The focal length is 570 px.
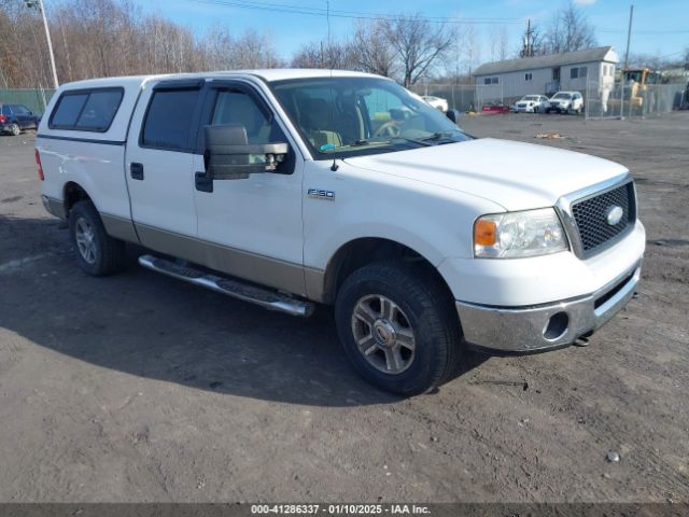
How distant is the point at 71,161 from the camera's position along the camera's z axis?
6.06 metres

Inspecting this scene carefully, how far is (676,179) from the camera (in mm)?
11141

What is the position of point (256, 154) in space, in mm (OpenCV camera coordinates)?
(-573, -679, 3711)

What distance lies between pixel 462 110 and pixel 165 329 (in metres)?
55.9

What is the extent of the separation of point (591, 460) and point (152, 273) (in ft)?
16.4

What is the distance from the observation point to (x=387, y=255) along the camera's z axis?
3.76 meters

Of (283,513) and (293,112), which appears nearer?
(283,513)

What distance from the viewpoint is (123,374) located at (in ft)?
13.4

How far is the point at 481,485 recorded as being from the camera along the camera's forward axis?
9.28 feet

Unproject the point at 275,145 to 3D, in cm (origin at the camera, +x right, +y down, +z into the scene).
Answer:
(-46, -75, 378)

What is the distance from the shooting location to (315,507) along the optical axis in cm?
271

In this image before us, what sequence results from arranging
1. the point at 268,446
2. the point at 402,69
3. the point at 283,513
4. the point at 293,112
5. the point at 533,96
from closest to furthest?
the point at 283,513 < the point at 268,446 < the point at 293,112 < the point at 533,96 < the point at 402,69

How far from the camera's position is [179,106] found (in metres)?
4.82

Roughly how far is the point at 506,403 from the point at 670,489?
1000mm

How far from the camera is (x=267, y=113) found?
4.08 m

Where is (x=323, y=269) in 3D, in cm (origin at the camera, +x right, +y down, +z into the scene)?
(-14, 8, 381)

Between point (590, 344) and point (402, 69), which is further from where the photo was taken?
point (402, 69)

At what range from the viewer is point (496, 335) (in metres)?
3.08

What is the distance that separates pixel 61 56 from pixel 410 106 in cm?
4934

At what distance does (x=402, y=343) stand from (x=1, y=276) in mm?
5140

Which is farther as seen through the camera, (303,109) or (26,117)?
(26,117)

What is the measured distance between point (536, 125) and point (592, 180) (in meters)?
30.8

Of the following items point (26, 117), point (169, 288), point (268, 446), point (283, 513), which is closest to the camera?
point (283, 513)
